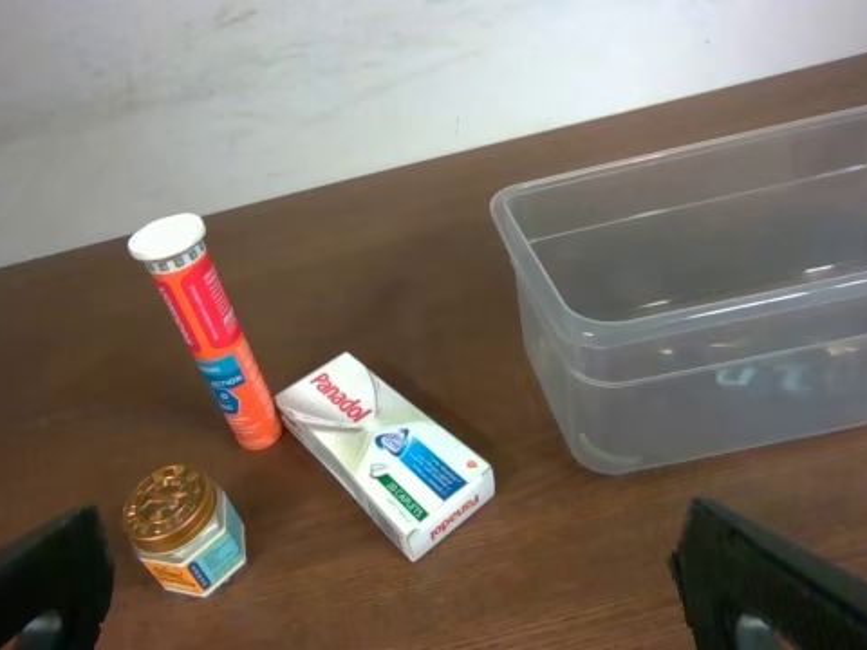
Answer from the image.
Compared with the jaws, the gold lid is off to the left.
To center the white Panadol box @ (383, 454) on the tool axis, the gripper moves 0.7 centimeters to the left and 10.5 centimeters down.
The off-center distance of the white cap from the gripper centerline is 10.2 centimeters to the left.
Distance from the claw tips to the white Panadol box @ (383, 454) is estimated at 18.7 centimeters.
